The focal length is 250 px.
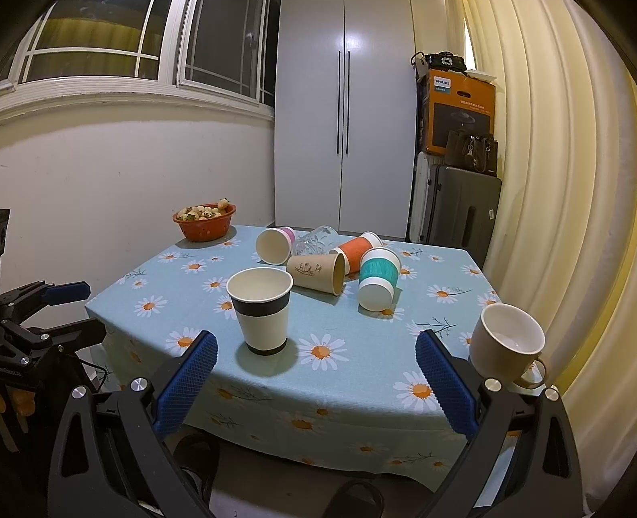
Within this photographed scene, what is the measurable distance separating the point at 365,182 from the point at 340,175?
18.6 cm

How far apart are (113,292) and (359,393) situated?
49.5 centimetres

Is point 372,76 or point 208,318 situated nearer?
point 208,318

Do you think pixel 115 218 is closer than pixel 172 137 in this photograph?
Yes

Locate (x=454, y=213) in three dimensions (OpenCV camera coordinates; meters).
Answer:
(0.711, -0.241, 1.137)

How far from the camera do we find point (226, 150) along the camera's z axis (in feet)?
3.904

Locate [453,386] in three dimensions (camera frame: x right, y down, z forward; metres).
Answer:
(0.049, 0.045, 0.070)

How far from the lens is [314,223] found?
1896 mm

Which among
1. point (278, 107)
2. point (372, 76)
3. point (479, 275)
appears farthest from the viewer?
point (278, 107)

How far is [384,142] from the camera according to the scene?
1529 mm

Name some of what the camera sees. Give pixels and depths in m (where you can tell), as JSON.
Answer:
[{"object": "brown cup", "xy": [315, 272], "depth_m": 0.393}, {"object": "orange cup", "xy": [358, 249], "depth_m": 0.461}, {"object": "daisy tablecloth", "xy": [350, 380], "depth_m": 0.255}, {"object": "clear glass", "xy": [315, 239]}, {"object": "teal cup", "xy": [376, 279], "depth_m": 0.354}, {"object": "beige mug", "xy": [504, 341]}]

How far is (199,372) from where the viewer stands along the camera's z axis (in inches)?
3.44

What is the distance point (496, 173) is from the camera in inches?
41.58

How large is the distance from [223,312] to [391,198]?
1572 mm

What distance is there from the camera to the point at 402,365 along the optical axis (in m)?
0.272

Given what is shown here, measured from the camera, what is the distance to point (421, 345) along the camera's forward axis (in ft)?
0.343

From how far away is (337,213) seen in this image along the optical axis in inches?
71.75

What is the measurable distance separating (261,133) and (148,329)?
1594 millimetres
